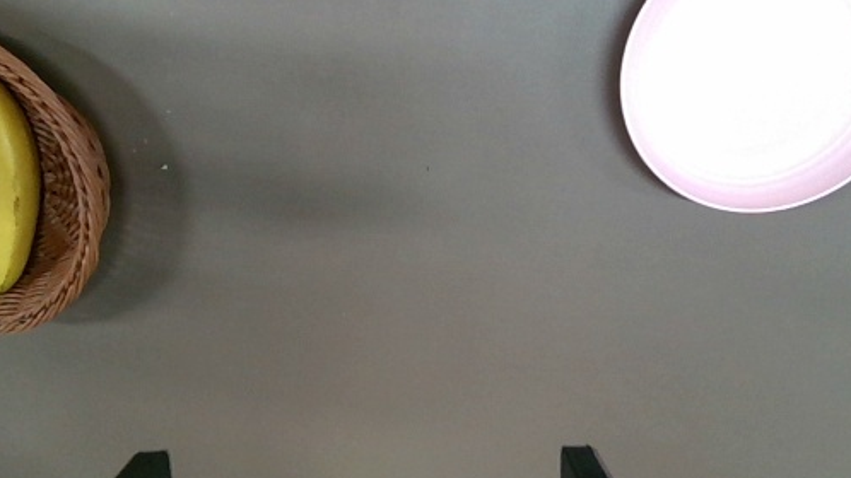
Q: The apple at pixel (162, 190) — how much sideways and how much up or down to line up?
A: I don't see the apple anywhere in the frame.
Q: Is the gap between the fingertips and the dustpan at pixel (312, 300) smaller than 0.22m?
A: I can't spot any dustpan.
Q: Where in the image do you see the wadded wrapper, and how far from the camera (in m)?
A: This photo doesn't show any wadded wrapper.
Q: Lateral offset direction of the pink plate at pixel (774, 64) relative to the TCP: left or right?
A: right
